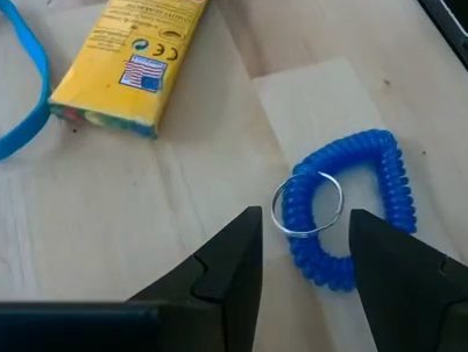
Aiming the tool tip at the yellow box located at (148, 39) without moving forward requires 6 centimeters left and 5 centimeters up.
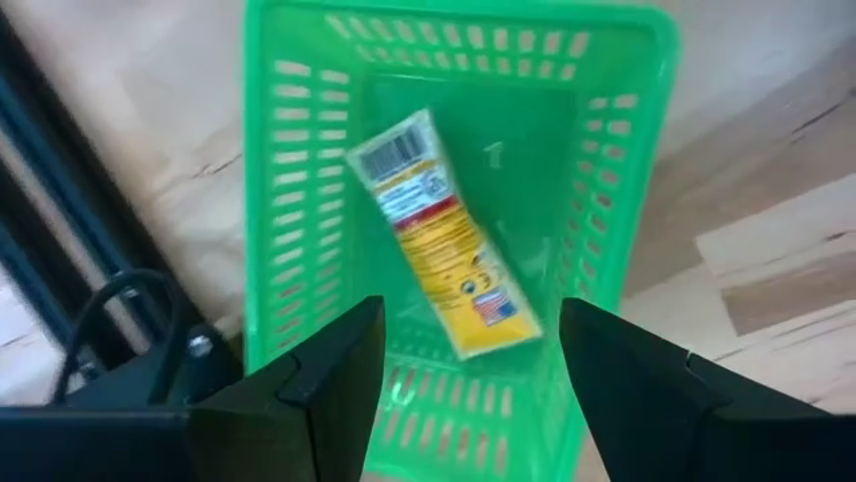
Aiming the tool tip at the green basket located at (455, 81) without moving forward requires 0 centimeters left and 6 centimeters up.
